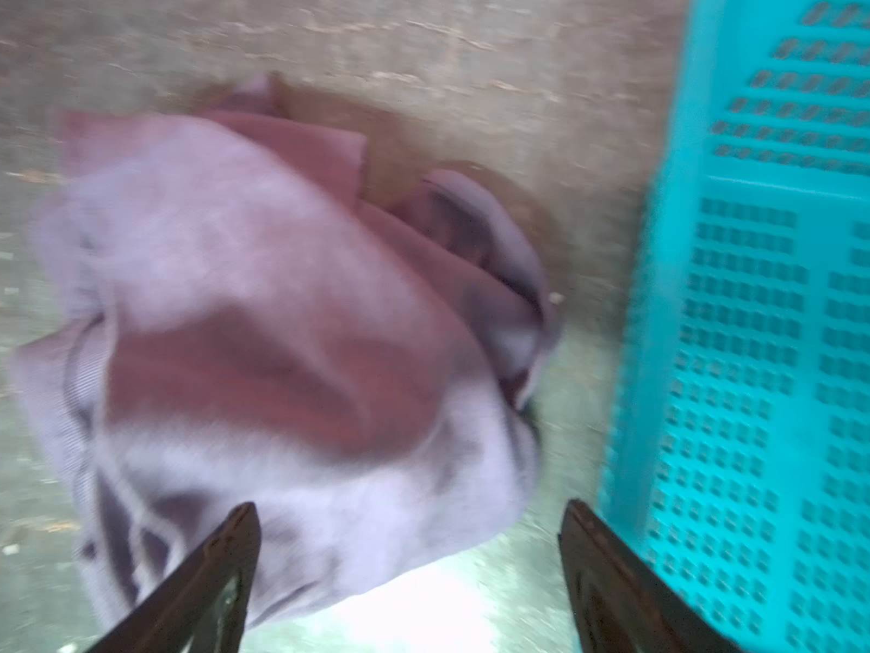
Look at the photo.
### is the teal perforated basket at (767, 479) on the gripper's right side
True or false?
True.

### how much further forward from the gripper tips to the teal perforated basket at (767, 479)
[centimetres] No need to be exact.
8 cm.

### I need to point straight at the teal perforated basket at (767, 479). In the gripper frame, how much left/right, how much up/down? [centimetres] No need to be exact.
Right: 20 cm, then down: 8 cm.

